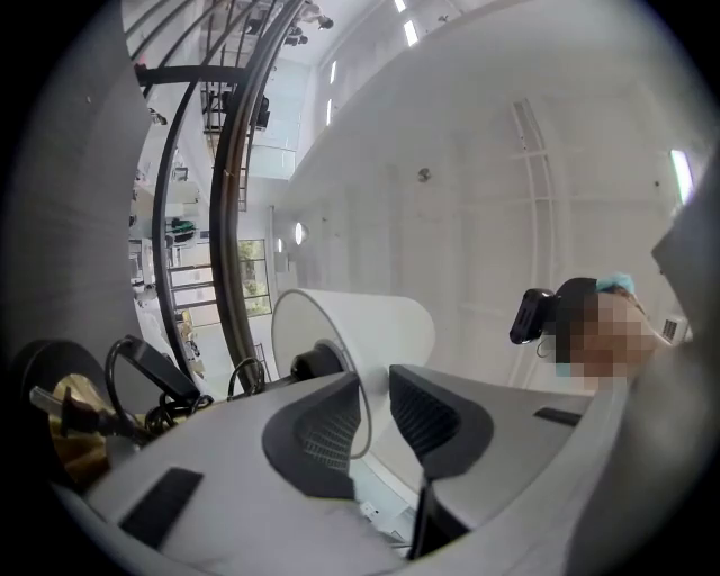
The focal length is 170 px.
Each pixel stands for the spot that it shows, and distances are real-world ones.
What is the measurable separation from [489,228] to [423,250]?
1.050 meters

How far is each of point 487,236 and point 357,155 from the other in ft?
8.458

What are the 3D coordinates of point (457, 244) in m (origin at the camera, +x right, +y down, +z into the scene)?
(1.239, -0.570, 2.162)

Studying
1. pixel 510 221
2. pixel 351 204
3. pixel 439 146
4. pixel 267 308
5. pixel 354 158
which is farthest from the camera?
pixel 267 308

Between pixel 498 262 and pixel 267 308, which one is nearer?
pixel 498 262

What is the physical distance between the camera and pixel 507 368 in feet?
5.637

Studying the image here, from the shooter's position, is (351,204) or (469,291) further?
(351,204)

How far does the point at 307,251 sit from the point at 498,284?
16.999 ft

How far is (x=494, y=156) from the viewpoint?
4.899ft

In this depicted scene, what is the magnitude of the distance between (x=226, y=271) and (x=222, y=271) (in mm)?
12

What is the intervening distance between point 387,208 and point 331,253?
7.314 feet

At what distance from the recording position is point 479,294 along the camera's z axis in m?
2.009

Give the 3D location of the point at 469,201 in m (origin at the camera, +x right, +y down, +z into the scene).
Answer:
(1.337, -1.103, 1.902)

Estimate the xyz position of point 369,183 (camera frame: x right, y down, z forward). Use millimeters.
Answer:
(35, -2140, 3247)

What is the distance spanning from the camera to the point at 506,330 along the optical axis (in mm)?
1746

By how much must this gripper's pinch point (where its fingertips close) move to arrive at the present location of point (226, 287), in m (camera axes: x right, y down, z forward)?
(-0.370, -0.049, 0.251)

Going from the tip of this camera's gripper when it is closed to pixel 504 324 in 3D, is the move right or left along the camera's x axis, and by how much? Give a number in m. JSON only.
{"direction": "right", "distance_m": 1.708}

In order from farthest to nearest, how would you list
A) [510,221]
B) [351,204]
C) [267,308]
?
[267,308]
[351,204]
[510,221]

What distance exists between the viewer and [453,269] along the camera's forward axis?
225.9 cm

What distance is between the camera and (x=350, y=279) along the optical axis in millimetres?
4326

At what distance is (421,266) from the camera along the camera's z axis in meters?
2.701

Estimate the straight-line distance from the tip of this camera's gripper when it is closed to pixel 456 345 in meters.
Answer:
2.769

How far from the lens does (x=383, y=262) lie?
339.5 cm

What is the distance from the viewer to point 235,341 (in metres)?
0.385

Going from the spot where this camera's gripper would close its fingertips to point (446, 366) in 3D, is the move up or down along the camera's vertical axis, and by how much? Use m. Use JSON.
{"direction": "down", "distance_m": 1.296}

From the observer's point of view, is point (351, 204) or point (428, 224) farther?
point (351, 204)

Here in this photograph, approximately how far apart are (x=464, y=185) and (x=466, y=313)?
1774 mm
